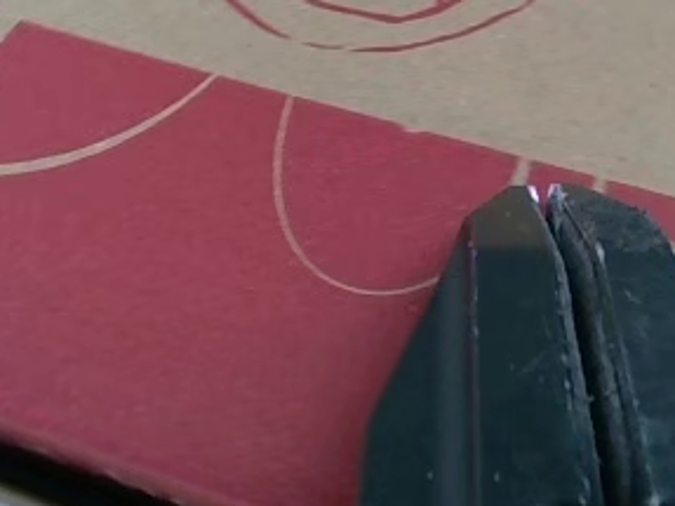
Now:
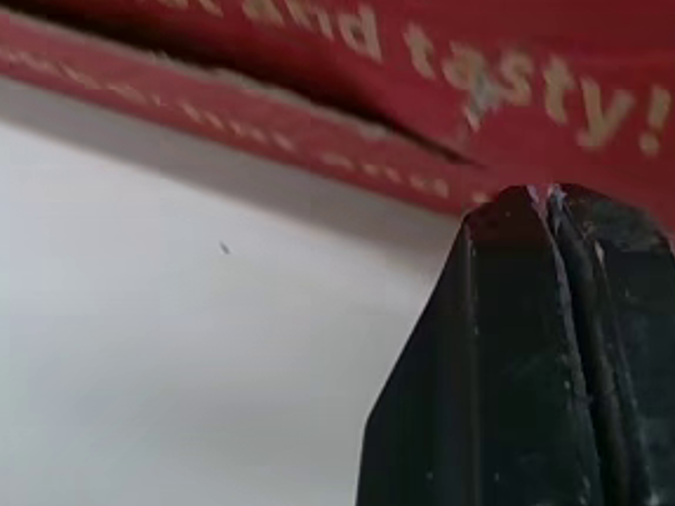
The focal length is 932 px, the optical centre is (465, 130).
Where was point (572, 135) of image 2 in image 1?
out of view
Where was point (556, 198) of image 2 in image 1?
on the gripper
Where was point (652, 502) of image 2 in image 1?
on the gripper
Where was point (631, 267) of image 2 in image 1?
on the gripper
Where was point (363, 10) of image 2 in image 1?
out of view
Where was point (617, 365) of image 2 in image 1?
on the gripper
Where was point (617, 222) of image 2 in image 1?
on the gripper
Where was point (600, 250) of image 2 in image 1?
on the gripper
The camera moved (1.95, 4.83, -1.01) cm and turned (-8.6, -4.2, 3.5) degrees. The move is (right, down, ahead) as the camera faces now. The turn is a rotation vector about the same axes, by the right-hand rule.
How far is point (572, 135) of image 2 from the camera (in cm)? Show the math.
In image 1: out of view, so can't triangulate
Estimated depth ≈ 11.6 cm
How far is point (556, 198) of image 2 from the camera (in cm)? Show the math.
In image 1: it moves with the camera, so can't triangulate
Estimated depth ≈ 9.0 cm
